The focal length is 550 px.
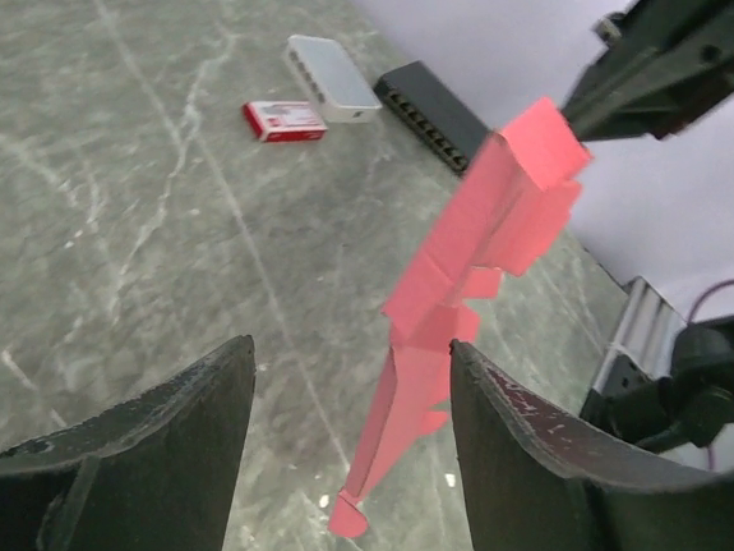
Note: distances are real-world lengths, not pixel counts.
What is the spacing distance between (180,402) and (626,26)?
0.317 meters

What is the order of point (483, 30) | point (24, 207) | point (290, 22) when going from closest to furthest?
point (24, 207)
point (290, 22)
point (483, 30)

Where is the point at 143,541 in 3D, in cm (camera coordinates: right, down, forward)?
(-2.9, 3.4, 7.1)

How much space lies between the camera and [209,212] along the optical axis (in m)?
0.422

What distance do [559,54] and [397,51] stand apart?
210 millimetres

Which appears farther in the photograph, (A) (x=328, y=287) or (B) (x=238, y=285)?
(A) (x=328, y=287)

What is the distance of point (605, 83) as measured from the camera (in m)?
0.266

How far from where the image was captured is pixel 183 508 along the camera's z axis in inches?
3.35

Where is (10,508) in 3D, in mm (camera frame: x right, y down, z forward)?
(-31, 20, 47)

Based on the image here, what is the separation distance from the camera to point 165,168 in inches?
16.68

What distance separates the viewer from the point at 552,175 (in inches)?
7.60

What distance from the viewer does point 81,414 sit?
11.74 inches

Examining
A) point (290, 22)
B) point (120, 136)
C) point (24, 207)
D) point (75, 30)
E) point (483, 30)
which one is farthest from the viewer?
point (483, 30)

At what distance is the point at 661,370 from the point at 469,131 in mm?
367

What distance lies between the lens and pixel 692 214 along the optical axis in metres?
0.685

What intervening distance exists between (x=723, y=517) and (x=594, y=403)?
1.823 ft

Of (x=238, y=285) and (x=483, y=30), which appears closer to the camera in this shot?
(x=238, y=285)

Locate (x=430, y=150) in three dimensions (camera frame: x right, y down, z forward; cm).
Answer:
(7.5, -14.6, 64.7)

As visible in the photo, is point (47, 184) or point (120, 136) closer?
point (47, 184)

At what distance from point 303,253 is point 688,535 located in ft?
1.374

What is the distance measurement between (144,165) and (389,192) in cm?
23.8

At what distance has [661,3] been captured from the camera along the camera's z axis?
0.837ft

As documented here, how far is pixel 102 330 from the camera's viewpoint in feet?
1.080
